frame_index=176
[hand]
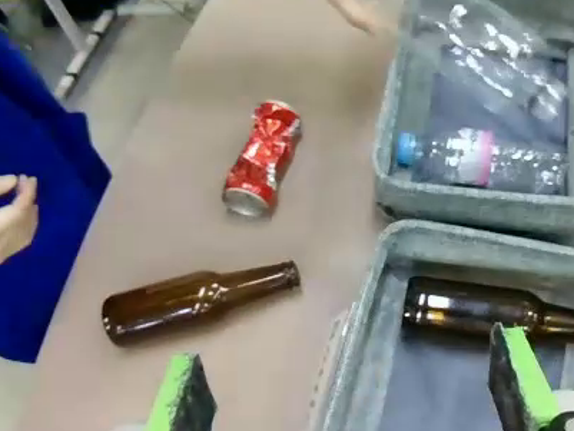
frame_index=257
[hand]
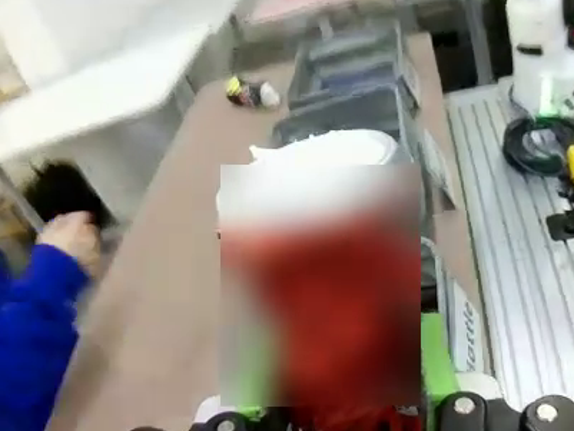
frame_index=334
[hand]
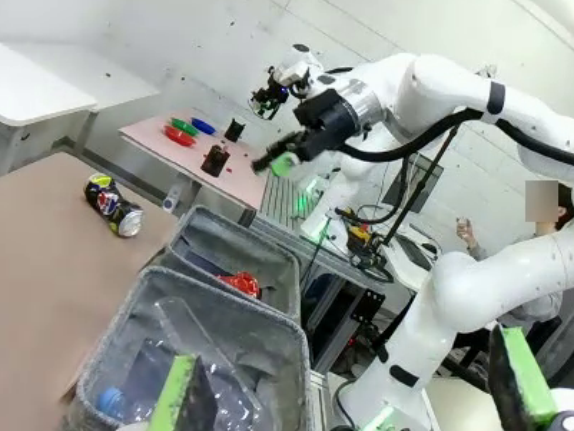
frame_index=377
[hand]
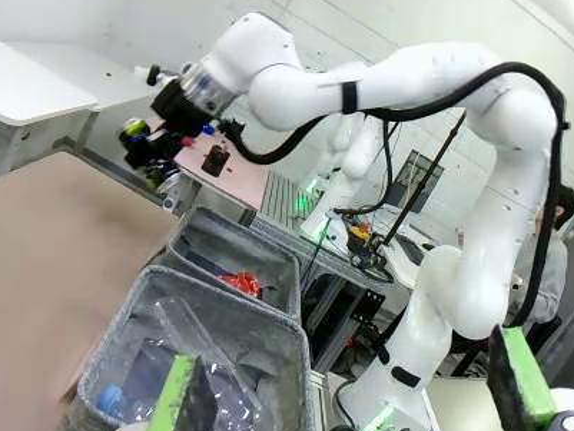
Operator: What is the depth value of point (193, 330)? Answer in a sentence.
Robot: Relative to the camera, point (193, 330) sits at a depth of 66.8 centimetres.
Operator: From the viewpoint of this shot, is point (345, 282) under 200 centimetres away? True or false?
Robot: False
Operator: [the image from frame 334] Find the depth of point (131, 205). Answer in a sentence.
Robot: The z-distance from the camera to point (131, 205) is 87.7 centimetres.
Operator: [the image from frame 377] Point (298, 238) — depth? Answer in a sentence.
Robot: The estimated depth of point (298, 238) from the camera is 207.1 centimetres.
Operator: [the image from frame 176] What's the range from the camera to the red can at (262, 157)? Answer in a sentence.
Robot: The distance from the camera to the red can at (262, 157) comes out to 53.9 centimetres.
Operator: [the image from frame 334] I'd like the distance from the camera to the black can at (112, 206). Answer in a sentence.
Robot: From where the picture was taken, the black can at (112, 206) is about 87.5 centimetres away.
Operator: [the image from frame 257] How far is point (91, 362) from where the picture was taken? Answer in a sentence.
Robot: The range from the camera to point (91, 362) is 71.6 centimetres.
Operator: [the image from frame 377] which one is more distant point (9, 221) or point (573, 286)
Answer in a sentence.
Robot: Looking at point (9, 221) and point (573, 286), the one further back is point (573, 286).
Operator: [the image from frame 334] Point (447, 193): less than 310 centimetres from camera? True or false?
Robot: False
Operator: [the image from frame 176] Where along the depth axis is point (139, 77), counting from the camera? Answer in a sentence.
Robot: Judging by eye, point (139, 77) is 212.4 centimetres from the camera.
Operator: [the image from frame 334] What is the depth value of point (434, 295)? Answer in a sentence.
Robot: From the lens, point (434, 295) is about 87.9 centimetres away.
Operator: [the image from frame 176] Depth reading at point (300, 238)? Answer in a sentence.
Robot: The range from the camera to point (300, 238) is 53.1 centimetres.
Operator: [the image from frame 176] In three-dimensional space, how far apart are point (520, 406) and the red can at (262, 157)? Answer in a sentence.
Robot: Point (520, 406) and the red can at (262, 157) are 45.5 centimetres apart.
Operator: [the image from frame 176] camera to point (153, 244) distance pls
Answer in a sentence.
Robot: In camera coordinates, point (153, 244) has a depth of 56.5 centimetres.
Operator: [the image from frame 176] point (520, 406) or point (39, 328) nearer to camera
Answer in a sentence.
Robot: Comparing point (520, 406) and point (39, 328), the smaller distance from the camera belongs to point (520, 406).
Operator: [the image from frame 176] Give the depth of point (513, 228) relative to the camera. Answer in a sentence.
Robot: Judging by eye, point (513, 228) is 43.3 centimetres from the camera.
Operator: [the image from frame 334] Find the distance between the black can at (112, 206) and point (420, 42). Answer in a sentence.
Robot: The straight-line distance between the black can at (112, 206) and point (420, 42) is 328.4 centimetres.
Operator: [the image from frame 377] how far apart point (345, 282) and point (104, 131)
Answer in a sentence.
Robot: The direct distance between point (345, 282) and point (104, 131) works out to 217.9 centimetres.
